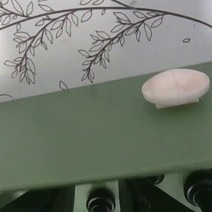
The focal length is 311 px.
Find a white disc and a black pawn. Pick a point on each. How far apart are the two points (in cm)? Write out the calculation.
White disc: pixel (176, 87), depth ≈ 10.4 cm
Black pawn: pixel (100, 208), depth ≈ 16.0 cm
Offset across the image ≈ 6.0 cm
Depth offset = 16.0 − 10.4 = 5.6 cm
Distance = √(offset across the image² + depth offset²) = √(6.0² + 5.6²) = 8.2 cm
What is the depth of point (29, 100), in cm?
14.1
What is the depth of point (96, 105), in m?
0.120
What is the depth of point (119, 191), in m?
0.156
